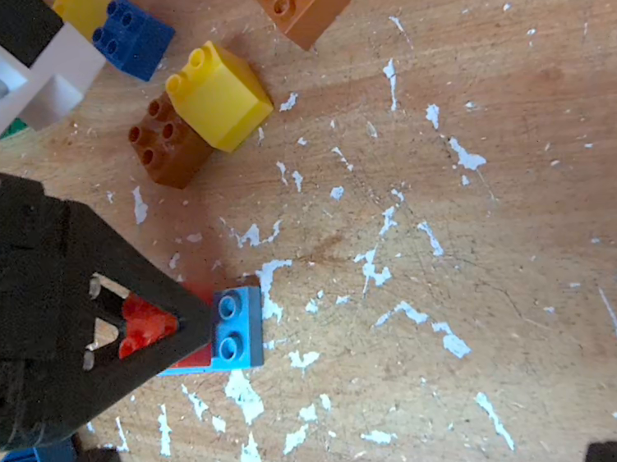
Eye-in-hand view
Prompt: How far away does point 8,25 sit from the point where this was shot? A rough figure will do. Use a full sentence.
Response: By my estimate, point 8,25 is 19 centimetres from the camera.

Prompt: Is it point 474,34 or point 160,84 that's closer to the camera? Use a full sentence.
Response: Between point 474,34 and point 160,84, the lens is nearest to point 474,34.

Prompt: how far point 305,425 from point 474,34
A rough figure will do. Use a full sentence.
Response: The 3D distance between point 305,425 and point 474,34 comes to 16 centimetres.

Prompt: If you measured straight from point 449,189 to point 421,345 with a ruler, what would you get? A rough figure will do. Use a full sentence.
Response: Point 449,189 and point 421,345 are 6 centimetres apart.

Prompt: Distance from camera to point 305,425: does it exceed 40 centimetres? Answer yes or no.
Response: no

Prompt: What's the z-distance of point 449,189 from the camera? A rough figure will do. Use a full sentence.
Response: The camera sees point 449,189 at a depth of 21 centimetres.

